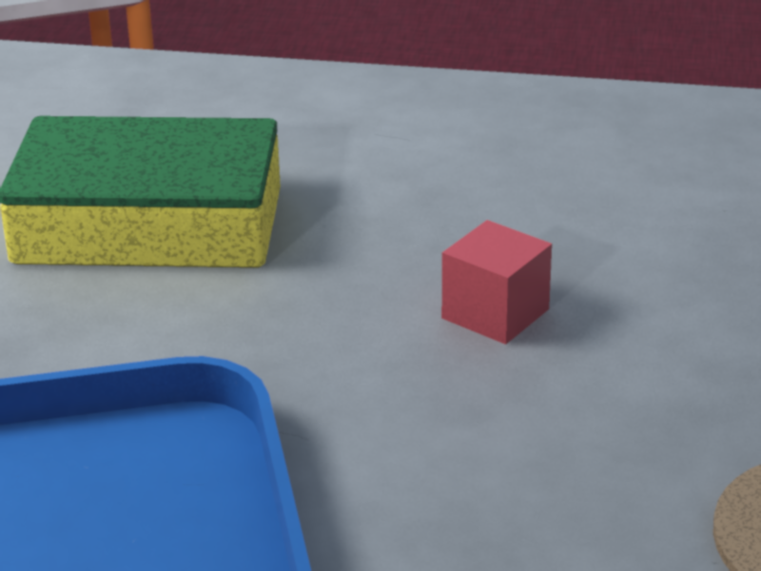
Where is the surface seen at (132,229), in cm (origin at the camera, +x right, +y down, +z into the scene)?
(-10.8, -2.4, 76.6)

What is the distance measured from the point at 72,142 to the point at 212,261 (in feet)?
0.29

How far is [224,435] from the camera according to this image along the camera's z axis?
2.199 ft

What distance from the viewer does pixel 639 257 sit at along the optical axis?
0.78 metres

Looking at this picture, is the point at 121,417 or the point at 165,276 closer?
the point at 121,417

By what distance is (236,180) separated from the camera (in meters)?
0.77

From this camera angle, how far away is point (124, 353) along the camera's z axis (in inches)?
28.43

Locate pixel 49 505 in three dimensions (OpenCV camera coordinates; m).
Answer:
(-0.120, 0.080, 0.637)

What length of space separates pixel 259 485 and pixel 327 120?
0.964 ft

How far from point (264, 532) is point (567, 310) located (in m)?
0.19

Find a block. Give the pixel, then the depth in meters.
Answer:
(496,281), 0.710 meters

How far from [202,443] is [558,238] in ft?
0.69

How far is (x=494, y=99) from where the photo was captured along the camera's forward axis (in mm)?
909

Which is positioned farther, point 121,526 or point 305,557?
point 121,526

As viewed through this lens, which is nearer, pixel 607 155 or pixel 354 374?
pixel 354 374

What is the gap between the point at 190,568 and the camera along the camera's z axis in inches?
23.92

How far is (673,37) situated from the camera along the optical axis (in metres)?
2.98

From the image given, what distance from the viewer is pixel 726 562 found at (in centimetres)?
60.8
